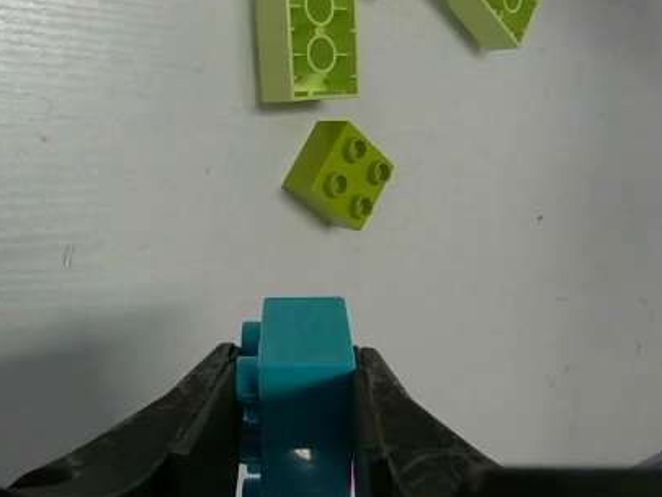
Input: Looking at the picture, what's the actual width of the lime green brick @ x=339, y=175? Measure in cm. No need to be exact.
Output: 4 cm
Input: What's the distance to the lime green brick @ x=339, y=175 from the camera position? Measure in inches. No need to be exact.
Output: 10 in
